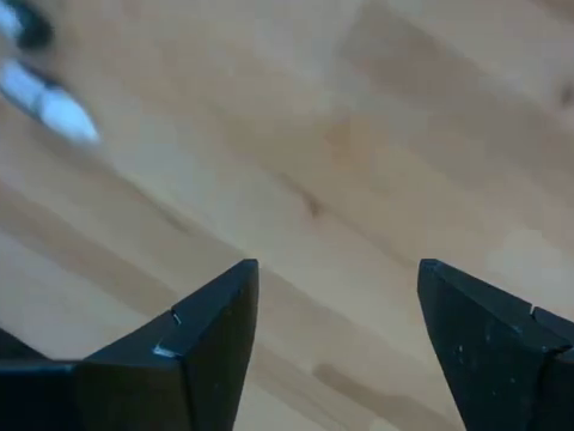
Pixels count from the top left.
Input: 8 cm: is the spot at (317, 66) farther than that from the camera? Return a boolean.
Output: True
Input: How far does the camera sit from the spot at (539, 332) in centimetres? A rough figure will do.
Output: About 6 cm.
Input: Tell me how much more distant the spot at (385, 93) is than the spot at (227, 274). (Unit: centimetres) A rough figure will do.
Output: About 8 cm.
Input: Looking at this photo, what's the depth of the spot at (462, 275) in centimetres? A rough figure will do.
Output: About 9 cm.
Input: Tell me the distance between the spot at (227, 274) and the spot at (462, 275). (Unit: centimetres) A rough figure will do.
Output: About 6 cm.
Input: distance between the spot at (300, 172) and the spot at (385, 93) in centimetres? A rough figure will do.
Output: About 5 cm.
